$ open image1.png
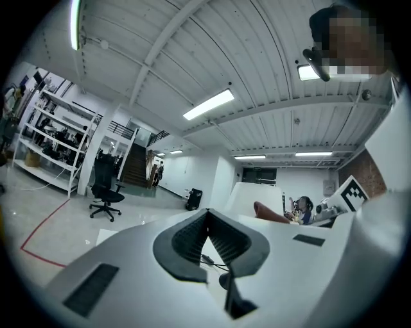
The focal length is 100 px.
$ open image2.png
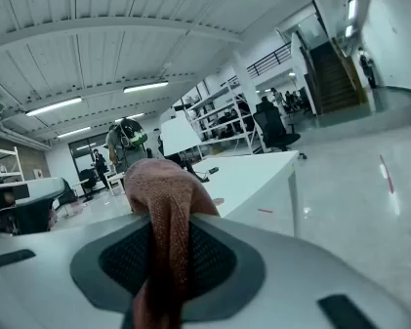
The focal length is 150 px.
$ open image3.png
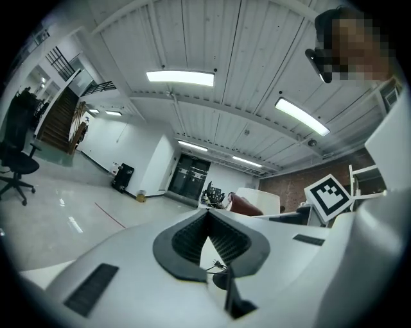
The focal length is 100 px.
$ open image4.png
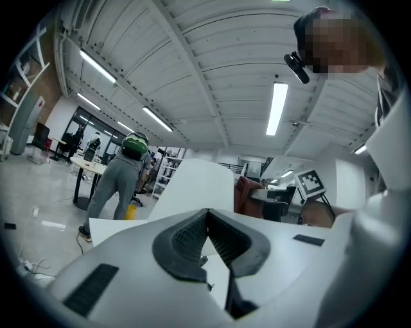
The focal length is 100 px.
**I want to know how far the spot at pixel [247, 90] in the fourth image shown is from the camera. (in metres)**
1.49

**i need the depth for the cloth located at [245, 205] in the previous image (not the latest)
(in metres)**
0.19

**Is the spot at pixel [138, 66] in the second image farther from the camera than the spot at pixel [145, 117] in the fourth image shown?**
Nope.

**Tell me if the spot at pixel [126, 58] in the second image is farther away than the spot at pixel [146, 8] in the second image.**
Yep.

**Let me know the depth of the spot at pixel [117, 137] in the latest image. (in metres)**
4.13

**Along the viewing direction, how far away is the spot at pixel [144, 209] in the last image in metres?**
2.17

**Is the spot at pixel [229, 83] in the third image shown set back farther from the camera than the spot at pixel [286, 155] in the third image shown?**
Nope.

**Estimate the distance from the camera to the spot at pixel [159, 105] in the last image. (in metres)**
2.51

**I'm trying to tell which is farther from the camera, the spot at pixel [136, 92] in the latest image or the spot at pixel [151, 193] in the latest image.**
spot at pixel [151, 193] in the latest image

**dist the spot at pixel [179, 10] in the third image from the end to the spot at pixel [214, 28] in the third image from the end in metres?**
1.00

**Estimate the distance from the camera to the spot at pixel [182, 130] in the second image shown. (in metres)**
0.73

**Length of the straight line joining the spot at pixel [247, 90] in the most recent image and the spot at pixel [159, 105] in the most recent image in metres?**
2.44

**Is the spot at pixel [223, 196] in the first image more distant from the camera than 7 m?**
Nope.

